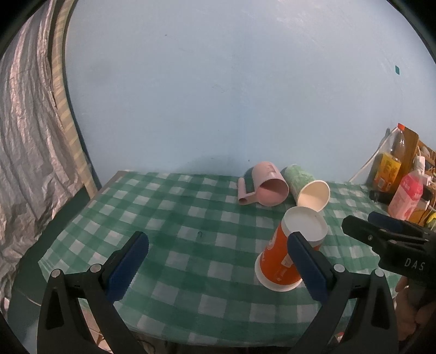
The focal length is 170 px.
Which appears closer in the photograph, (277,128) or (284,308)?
(284,308)

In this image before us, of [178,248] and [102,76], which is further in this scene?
[102,76]

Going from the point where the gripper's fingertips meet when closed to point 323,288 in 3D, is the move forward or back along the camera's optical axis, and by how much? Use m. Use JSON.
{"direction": "back", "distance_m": 0.078}

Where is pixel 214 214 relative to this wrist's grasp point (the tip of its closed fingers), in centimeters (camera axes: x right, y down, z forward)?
(-0.5, 3.2, 18.7)

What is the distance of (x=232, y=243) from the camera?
0.259 meters

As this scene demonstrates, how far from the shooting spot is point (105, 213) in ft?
0.959

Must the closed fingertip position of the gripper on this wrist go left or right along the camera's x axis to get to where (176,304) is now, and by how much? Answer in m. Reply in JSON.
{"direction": "left", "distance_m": 0.053}

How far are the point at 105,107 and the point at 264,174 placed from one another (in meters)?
0.470

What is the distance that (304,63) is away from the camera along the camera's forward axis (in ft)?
0.916

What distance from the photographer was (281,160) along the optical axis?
1.373 feet

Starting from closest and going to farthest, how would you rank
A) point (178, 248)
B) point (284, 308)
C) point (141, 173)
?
point (284, 308), point (178, 248), point (141, 173)

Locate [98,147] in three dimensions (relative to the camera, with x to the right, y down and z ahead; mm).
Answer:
(-394, -106, 443)

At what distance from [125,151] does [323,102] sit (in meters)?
0.566

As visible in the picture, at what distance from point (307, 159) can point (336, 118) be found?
0.143 meters

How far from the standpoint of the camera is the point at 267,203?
339 millimetres

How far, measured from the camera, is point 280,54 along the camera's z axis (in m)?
0.279

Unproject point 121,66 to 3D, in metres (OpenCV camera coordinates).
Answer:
(-0.256, -0.300, 0.314)

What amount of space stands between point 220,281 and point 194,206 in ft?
0.552

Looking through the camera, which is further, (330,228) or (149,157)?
(149,157)

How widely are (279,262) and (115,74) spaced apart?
539 mm

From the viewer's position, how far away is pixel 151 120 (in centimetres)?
39.1

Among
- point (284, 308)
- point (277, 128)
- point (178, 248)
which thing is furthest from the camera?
point (277, 128)

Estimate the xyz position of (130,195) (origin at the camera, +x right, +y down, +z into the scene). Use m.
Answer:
(-0.202, 0.038, 0.350)

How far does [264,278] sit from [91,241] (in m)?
0.296

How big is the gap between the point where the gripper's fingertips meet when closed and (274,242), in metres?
0.077

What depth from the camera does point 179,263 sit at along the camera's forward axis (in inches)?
8.76

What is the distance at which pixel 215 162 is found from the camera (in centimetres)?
43.8
